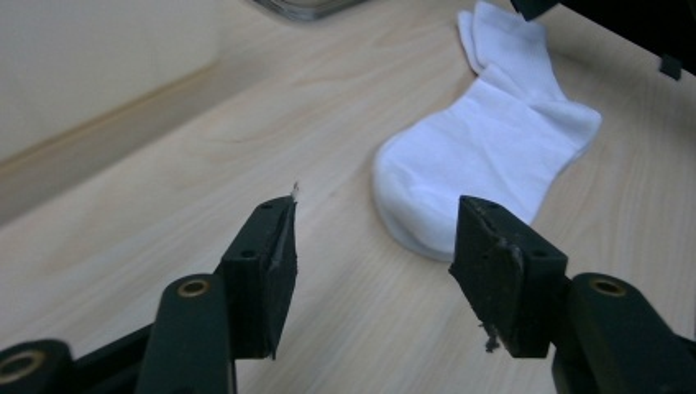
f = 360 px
Operator: Depth estimate for pixel (512, 155), please. I need it in inches.
Robot: 8.9 inches.
Operator: At what distance from the camera does pixel (360, 340) appear, in inches?
Robot: 5.7 inches.
Operator: I'd like to know the distance between pixel (360, 340) and pixel (512, 155). I need it in inches.
Robot: 6.1 inches.
